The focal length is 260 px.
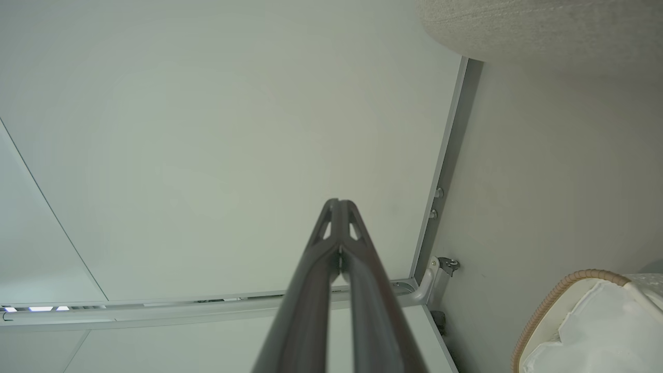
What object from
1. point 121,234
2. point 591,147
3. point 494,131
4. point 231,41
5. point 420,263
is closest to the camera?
point 591,147

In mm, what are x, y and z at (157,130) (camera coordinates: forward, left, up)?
(645, 447, 187)

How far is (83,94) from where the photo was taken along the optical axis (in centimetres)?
57.5

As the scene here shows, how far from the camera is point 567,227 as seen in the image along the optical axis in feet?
1.60

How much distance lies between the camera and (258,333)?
0.86m

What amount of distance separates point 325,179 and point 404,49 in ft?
1.32

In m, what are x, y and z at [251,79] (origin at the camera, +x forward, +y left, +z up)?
(0.623, 0.197, 0.306)

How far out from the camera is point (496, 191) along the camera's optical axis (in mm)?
681

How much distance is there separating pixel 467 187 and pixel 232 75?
2.443ft

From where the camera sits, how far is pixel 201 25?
1.806ft

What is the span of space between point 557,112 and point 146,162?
976mm

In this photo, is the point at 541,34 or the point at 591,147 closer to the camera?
the point at 541,34

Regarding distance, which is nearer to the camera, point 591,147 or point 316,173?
point 591,147

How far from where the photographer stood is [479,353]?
30.32 inches

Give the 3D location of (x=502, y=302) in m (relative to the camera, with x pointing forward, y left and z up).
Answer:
(0.670, -0.457, -0.264)

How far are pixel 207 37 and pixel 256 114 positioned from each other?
0.19 metres

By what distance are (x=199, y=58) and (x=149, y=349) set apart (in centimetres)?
88.1

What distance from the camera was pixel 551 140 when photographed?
512 millimetres

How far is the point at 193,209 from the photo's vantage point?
779 mm

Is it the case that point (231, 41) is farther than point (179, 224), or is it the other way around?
point (179, 224)

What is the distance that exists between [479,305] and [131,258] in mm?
1138

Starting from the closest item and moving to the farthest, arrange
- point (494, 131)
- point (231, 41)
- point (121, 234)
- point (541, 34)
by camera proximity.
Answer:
point (541, 34) → point (231, 41) → point (494, 131) → point (121, 234)

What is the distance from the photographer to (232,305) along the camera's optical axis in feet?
3.13
